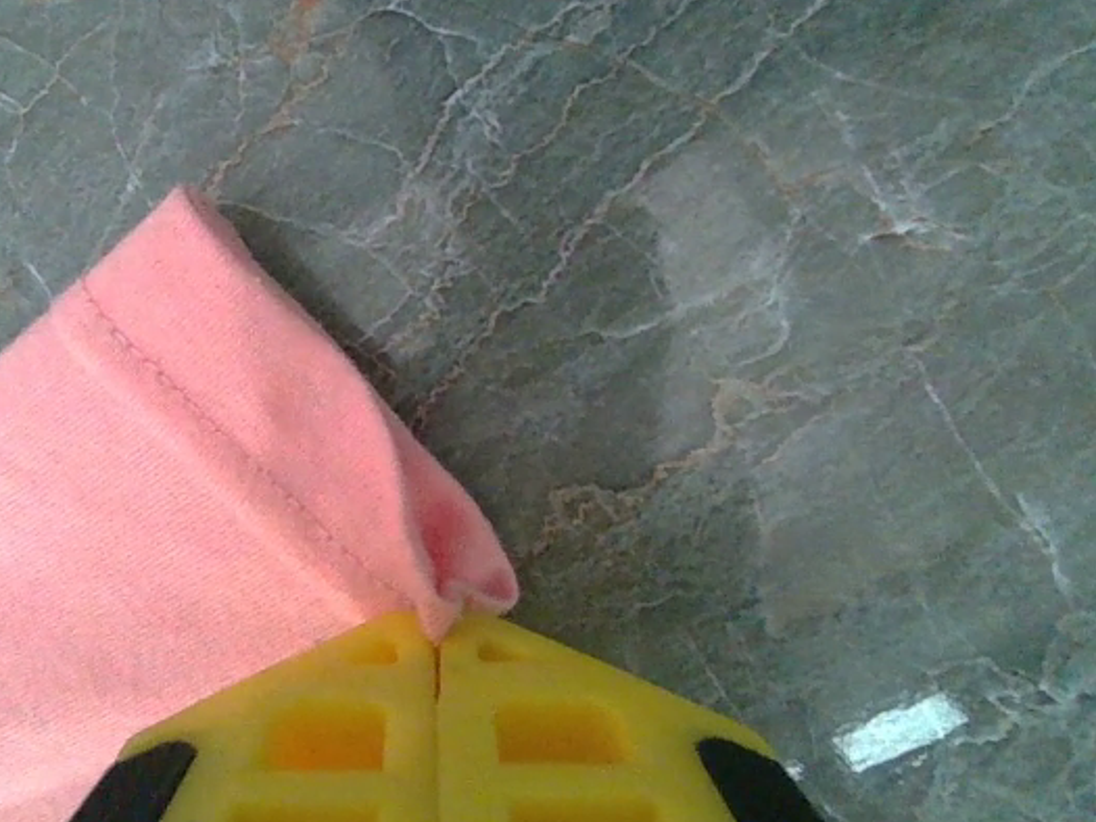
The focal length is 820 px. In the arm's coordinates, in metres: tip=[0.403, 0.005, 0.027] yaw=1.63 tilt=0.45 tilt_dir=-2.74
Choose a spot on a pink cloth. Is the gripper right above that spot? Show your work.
Pink cloth: at (170, 497)
Where the gripper would land: (455, 623)
Gap right in the picture ≈ -0.033 m
Gap up in the picture ≈ 0.017 m
Picture right, in the arm's axes = (cos(yaw), sin(yaw)) = (cos(1.63), sin(1.63)) = (-0.059, 0.998)
Picture up, in the arm's axes = (-sin(yaw), cos(yaw)) = (-0.998, -0.059)
Move = gap right * picture right + gap up * picture up = -0.033 * (-0.059, 0.998) + 0.017 * (-0.998, -0.059) = (-0.015, -0.034) m
Target = tip + move = (0.403, 0.005) + (-0.015, -0.034) = (0.388, -0.029) m
Distance to move = sqrt((-0.015)^2 + (-0.034)^2) = 0.037 m
Lined up (within 0.02 m)? 0.037 >= 0.02, so no
